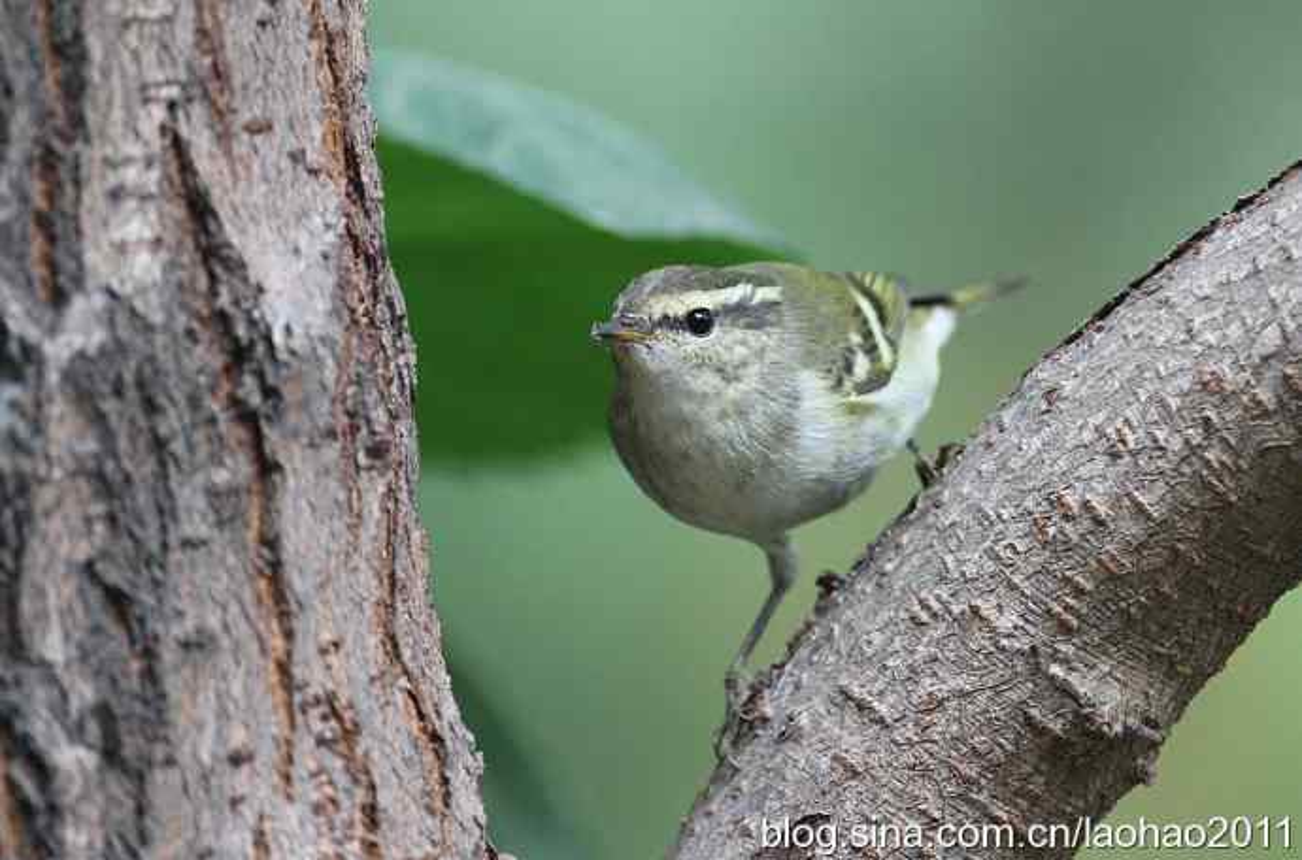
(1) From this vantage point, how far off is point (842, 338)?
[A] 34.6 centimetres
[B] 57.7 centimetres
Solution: A
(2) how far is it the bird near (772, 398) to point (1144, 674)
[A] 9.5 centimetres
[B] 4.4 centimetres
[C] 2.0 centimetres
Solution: A
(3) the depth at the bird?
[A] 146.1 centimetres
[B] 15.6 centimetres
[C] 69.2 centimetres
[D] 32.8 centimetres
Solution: D
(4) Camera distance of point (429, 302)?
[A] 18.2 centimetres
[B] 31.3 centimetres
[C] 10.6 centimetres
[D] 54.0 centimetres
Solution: B
